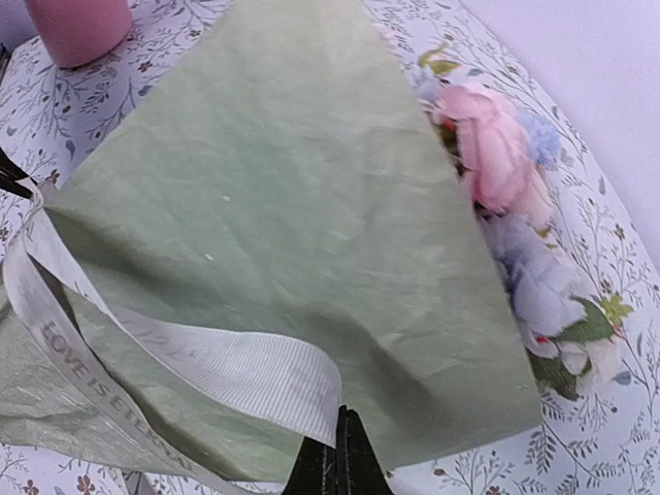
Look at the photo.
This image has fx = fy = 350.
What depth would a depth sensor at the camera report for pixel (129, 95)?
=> 0.310 m
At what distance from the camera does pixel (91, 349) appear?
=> 0.158 m
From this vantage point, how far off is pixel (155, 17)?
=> 0.370 m
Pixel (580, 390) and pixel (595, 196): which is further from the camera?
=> pixel (595, 196)
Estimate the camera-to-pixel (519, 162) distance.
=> 0.154 m
